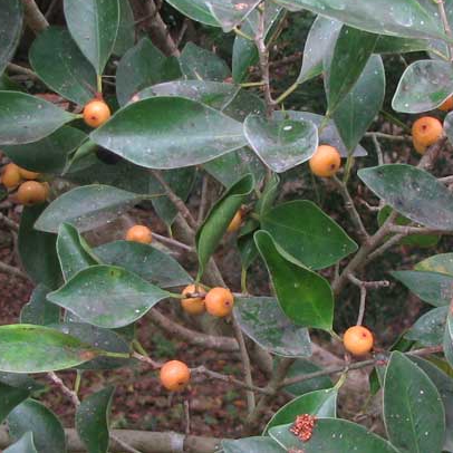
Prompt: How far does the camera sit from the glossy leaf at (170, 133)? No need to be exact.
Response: 37 cm

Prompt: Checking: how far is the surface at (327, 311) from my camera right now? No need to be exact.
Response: 41 cm

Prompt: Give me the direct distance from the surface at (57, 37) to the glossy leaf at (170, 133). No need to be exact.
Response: 9 cm

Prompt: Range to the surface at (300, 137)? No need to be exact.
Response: 37 cm

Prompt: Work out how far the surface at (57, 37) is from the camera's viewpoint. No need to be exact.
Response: 44 cm

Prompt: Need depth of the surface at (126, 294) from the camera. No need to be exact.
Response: 39 cm

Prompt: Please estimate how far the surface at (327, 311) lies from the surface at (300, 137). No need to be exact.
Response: 7 cm

